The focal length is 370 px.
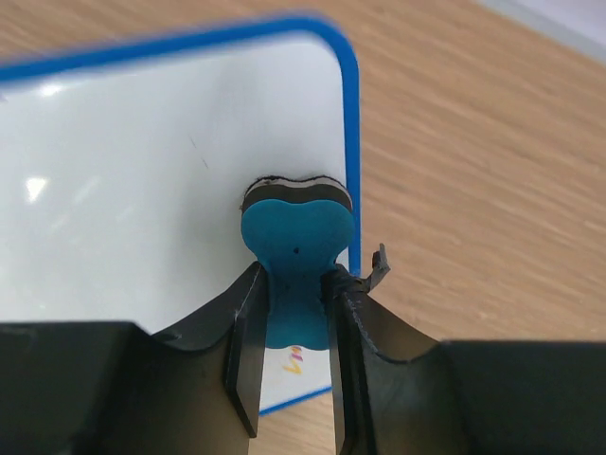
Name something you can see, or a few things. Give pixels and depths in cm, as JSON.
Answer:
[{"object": "teal eraser", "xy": [298, 237], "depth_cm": 12.5}]

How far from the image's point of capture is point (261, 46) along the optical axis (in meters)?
0.118

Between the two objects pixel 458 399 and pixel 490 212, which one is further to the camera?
pixel 490 212

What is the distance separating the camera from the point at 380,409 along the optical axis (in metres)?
0.057

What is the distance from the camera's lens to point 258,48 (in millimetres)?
118

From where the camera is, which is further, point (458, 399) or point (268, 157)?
point (268, 157)

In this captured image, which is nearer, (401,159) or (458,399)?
(458,399)

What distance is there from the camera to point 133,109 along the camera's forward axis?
0.123m

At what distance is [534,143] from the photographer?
1.034ft

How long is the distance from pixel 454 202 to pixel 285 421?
0.206 metres

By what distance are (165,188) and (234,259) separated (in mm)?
39

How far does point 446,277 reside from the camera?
0.283m

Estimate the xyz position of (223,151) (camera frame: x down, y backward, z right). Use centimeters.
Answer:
(-2.8, -13.5, -2.9)

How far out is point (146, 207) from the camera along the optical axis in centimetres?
14.1

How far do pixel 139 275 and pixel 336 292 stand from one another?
0.294 feet

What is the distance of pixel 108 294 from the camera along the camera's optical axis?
15.6 cm

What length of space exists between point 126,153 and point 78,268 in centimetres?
5.5

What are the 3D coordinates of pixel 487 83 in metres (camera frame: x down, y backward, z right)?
(-0.124, -0.318, 0.158)
